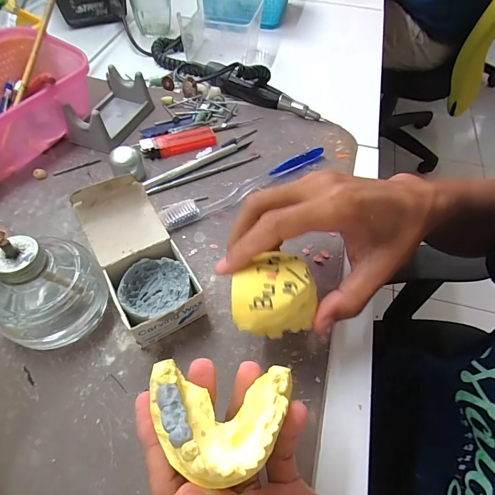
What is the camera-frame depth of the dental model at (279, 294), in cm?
20.8
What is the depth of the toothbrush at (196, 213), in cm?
32.8
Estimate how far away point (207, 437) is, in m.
0.136
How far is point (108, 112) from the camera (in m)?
0.350
